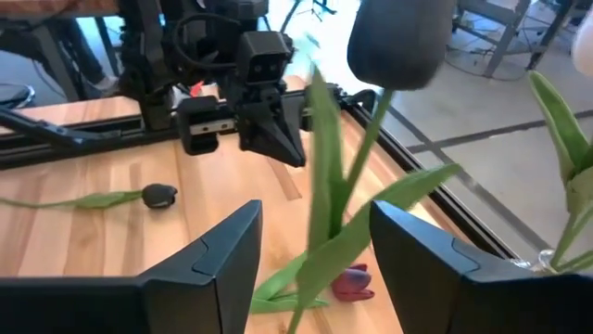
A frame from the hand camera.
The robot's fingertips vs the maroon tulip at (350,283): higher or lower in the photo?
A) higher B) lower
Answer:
A
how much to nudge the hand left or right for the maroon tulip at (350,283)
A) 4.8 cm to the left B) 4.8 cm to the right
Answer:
B
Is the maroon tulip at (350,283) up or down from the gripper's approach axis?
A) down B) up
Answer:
A
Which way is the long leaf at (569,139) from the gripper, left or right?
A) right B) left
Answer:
A
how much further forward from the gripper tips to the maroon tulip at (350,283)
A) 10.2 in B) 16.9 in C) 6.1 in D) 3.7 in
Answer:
C
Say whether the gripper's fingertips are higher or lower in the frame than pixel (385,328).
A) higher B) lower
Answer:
A
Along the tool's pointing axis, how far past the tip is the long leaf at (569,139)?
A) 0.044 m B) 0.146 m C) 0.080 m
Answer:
C
